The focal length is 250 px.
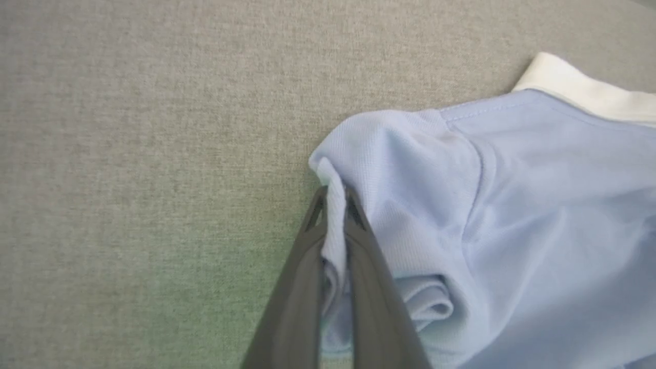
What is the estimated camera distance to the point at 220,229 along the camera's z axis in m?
0.107

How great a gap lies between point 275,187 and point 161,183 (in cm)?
4.9

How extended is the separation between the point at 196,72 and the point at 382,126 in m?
0.090

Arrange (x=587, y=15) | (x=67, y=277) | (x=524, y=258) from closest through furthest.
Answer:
(x=67, y=277), (x=524, y=258), (x=587, y=15)

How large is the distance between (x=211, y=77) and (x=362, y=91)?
0.237ft

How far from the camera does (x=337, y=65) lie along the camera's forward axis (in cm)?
12.6

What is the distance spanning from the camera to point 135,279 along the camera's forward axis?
0.329 feet

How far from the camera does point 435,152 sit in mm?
117

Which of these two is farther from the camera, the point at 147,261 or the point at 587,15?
the point at 587,15

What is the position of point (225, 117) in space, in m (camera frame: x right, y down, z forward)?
(-0.047, -0.026, 0.114)

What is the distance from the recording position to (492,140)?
135 mm

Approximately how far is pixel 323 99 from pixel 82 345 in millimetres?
149

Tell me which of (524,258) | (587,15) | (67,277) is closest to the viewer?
(67,277)

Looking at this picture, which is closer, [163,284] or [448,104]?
[163,284]

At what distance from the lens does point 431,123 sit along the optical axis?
0.420ft

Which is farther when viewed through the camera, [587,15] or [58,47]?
[587,15]

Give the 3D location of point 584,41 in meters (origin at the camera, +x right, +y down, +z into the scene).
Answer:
(0.179, -0.092, 0.163)

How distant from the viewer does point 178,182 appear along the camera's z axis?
10.7cm

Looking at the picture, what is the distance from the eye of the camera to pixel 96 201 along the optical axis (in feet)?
0.333

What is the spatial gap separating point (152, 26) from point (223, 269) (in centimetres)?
11.8

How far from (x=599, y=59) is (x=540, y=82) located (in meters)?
0.066

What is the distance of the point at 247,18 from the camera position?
123 millimetres

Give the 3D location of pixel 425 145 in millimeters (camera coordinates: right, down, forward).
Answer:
(46, -13, 117)
